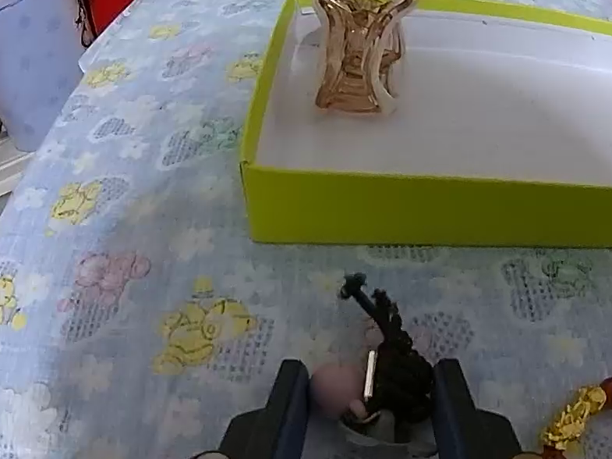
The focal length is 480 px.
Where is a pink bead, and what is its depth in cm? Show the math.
Position in the image: (337, 383)
Edges: (331, 417), (339, 363)
Apparent size = √((339 - 331)² + (417 - 363)²) = 55 px
Real size ≈ 1.4 cm
Depth = focal length · real size / apparent size = 480 · 1.4 / 55 = 12.2 cm
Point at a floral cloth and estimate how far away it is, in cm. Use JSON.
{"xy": [125, 317], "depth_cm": 13.8}
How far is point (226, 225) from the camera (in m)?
0.164
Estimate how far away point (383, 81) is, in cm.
21.0
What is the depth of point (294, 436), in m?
0.092
